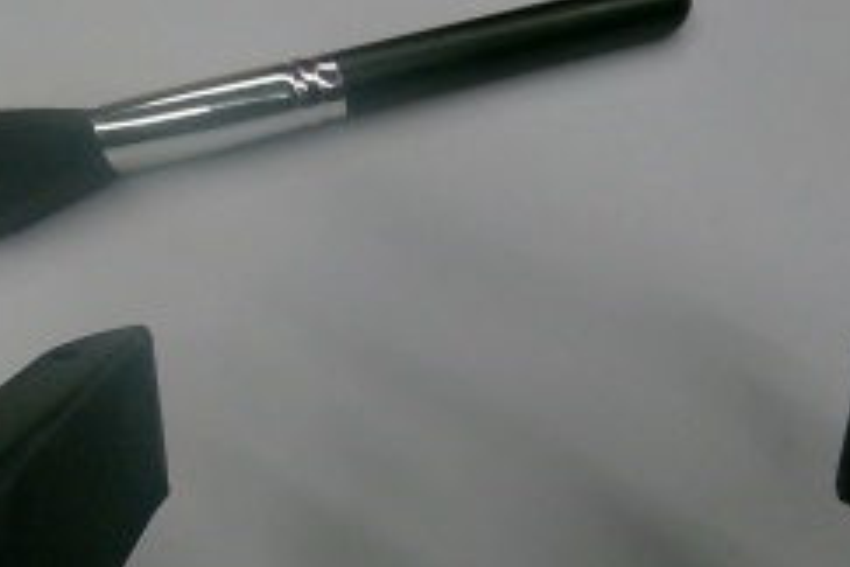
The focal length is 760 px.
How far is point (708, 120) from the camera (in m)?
0.153
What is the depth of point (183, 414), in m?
0.131
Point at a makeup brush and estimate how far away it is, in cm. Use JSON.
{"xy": [15, 162], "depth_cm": 13.3}
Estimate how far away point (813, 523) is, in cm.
12.2
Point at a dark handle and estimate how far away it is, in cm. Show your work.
Pixel: (400, 71)
Opposite edges: (508, 13), (522, 71)
Size in pixels = √((522 − 508)² + (71 − 13)²) = 60 px
Actual size ≈ 1.1 cm
Distance = focal length × actual size / size in pixels = 760 × 1.1 / 60 = 13.9 cm
